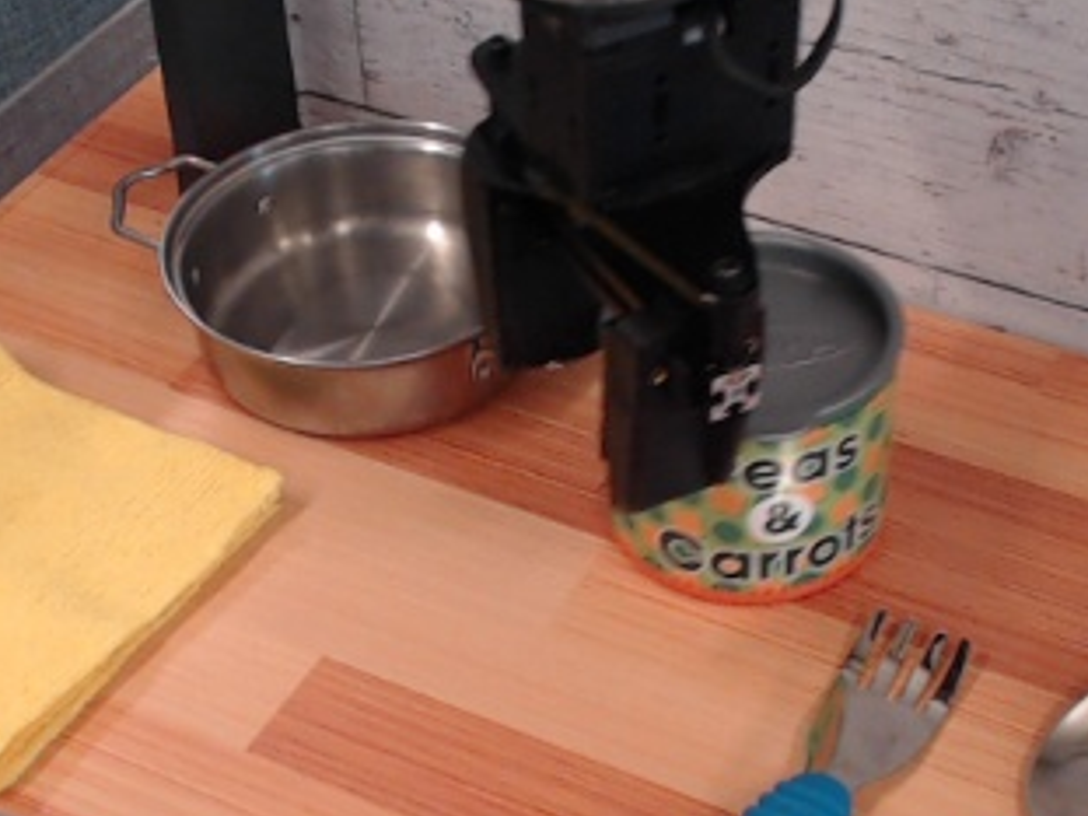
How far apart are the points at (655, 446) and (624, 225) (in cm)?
4.3
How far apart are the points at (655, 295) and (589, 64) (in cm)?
4.8
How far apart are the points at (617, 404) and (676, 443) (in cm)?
1.8
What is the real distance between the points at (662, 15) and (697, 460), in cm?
9.1
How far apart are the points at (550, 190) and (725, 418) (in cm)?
5.7
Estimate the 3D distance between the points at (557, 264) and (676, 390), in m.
0.07
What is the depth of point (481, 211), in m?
0.44
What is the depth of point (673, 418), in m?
0.40
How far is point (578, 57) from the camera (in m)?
0.38
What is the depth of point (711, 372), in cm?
38.8
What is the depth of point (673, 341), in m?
0.39
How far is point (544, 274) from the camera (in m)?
0.46
